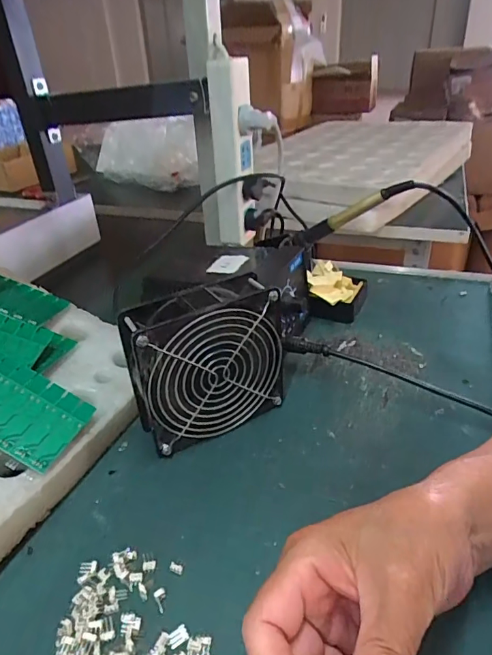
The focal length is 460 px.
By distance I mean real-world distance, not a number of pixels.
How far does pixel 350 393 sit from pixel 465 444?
0.334 feet

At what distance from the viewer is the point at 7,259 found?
64.9cm

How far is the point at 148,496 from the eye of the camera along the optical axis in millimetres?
342

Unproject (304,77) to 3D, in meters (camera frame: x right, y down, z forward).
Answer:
(0.271, -1.146, 2.130)

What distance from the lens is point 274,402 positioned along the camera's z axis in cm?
40.8

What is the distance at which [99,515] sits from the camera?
328mm

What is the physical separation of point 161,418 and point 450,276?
0.445 m

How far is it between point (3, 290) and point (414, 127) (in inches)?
40.32

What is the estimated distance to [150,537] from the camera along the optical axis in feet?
1.017

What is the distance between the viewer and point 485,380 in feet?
1.410

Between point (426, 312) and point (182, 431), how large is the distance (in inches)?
13.11

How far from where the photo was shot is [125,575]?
28.6 cm

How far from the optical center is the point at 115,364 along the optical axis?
1.390ft

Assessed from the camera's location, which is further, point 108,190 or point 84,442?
point 108,190

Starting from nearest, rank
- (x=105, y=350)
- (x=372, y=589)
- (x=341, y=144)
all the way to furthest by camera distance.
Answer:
1. (x=372, y=589)
2. (x=105, y=350)
3. (x=341, y=144)

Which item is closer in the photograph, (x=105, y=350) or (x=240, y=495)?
(x=240, y=495)

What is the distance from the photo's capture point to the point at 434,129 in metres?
1.071

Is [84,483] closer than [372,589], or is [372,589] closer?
[372,589]

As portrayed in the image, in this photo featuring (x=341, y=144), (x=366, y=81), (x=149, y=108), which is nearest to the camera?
(x=149, y=108)

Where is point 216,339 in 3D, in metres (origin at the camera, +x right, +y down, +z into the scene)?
(-0.022, 0.009, 0.342)

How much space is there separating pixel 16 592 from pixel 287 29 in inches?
88.05

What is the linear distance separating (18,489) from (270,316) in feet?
0.698

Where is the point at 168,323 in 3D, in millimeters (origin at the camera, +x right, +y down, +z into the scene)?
(-53, -3, 321)
